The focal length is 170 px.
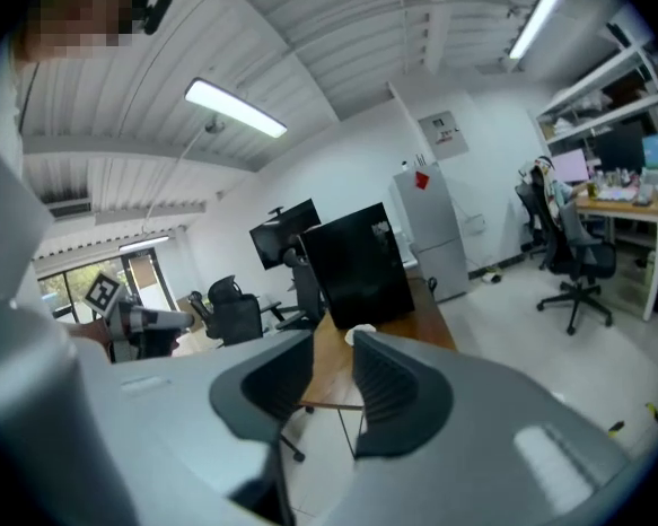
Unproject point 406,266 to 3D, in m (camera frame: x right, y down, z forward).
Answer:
(0.580, 0.034, 1.197)

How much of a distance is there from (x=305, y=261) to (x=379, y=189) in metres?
1.45

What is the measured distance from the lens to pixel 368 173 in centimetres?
206.5

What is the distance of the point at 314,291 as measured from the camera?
1330 mm

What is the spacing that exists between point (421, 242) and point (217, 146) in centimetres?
286.8

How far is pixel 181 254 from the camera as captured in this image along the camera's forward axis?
4008 millimetres

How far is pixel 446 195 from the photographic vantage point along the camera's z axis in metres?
1.43

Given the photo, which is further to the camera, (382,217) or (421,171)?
(421,171)

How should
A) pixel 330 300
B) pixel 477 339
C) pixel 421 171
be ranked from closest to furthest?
pixel 330 300, pixel 477 339, pixel 421 171

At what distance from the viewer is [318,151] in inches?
87.43

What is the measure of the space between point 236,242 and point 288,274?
4.542 ft

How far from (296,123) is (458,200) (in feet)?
7.78

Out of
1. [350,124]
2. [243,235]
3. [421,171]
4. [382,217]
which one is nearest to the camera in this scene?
[382,217]

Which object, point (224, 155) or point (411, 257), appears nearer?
point (411, 257)

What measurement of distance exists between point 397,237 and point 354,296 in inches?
29.08

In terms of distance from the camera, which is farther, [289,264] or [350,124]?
[350,124]

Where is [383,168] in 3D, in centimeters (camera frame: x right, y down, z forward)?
(71.6, -123.9, 198.2)

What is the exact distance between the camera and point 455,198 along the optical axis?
1.65 m

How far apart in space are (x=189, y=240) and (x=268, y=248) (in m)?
3.41

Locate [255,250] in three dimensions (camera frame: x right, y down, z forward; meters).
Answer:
(-1.406, -0.239, 3.091)

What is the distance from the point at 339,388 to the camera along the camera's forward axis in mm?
447

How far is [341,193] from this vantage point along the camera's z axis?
7.456 feet

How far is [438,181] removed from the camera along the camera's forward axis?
1.41 m
